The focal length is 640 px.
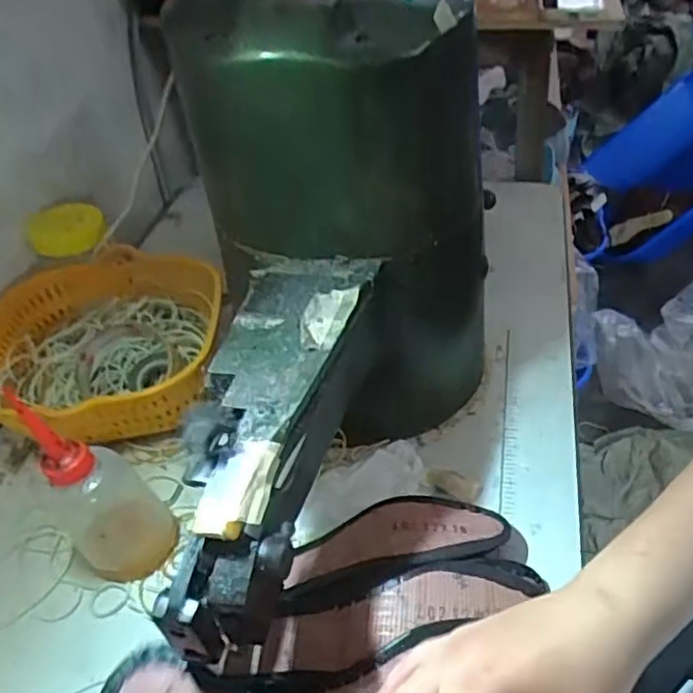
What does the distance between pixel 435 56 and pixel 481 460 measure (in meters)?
0.309

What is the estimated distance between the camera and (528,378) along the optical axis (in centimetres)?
60.0

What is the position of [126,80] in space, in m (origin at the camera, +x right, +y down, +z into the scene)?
(-0.252, -0.311, 0.842)

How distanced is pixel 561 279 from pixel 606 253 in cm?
117.3

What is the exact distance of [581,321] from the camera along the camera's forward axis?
140.6 cm

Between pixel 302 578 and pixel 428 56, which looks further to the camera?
pixel 302 578

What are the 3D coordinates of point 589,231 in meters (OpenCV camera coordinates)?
(0.676, -0.315, 1.722)

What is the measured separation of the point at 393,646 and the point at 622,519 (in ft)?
3.616

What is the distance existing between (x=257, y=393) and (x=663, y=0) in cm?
260.8

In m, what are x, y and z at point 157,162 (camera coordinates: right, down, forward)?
(-0.229, -0.227, 0.876)

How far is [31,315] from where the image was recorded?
26.46 inches

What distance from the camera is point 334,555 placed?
1.441 ft

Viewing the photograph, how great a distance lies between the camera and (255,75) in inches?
15.31

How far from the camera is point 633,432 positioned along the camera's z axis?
1.399 meters

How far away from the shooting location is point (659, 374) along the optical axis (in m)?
1.446

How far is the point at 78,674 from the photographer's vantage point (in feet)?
1.462

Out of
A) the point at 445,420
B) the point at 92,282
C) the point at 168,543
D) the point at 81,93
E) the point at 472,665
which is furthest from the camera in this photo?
the point at 81,93

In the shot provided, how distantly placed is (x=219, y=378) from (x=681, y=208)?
5.319 ft

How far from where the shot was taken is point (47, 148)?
0.727 metres

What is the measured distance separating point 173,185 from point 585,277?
35.89 inches

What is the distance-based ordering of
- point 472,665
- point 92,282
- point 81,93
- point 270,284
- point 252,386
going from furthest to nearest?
point 81,93
point 92,282
point 270,284
point 252,386
point 472,665

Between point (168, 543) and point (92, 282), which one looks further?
point (92, 282)

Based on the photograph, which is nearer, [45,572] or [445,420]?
[45,572]
